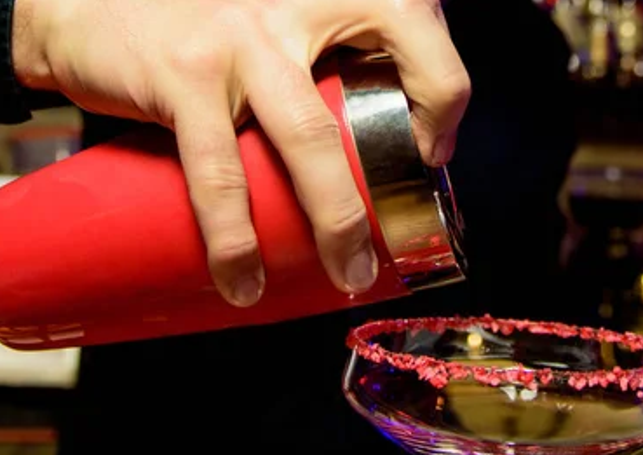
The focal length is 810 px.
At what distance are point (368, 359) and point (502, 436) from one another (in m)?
0.09

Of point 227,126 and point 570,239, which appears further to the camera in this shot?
point 570,239

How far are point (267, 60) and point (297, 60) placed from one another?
0.05 ft

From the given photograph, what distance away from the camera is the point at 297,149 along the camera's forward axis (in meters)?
0.41

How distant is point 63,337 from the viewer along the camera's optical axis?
21.0 inches

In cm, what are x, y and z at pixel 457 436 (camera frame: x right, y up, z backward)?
(8, -12, -44)

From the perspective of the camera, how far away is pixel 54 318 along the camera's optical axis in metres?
0.51

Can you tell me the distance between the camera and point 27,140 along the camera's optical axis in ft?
6.57

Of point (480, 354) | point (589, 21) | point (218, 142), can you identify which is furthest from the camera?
point (589, 21)

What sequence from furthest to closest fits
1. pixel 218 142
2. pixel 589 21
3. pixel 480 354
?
pixel 589 21
pixel 480 354
pixel 218 142

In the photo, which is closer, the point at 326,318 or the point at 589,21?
the point at 326,318

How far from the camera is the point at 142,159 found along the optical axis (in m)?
0.48

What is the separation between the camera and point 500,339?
1.93 feet

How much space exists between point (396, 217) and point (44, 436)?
1366mm

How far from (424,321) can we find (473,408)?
0.12 metres

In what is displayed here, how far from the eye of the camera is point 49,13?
20.4 inches

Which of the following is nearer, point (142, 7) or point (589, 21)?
point (142, 7)

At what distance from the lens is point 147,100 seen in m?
0.45

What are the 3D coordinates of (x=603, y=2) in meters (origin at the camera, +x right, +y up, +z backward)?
(0.76, 0.60, -2.13)

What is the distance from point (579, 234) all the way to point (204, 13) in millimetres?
1917

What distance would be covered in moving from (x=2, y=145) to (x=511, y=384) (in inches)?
74.1

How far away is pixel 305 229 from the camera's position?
0.45 metres

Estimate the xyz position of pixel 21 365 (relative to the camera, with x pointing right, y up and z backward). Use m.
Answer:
(-0.61, -0.28, -1.72)
